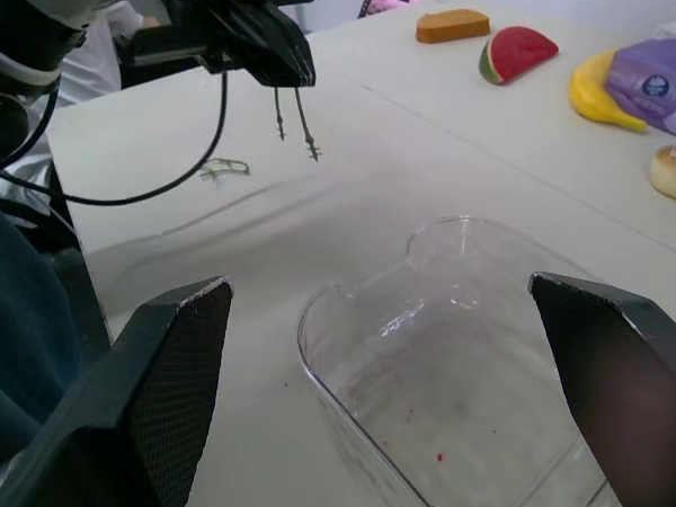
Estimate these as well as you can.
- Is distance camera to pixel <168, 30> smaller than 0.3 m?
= Yes
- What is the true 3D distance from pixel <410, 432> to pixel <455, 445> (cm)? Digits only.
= 2.5
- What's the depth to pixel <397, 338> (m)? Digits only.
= 0.296
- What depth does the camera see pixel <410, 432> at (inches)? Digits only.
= 9.8
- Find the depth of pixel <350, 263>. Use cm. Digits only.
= 35.3
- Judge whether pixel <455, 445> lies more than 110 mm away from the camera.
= Yes
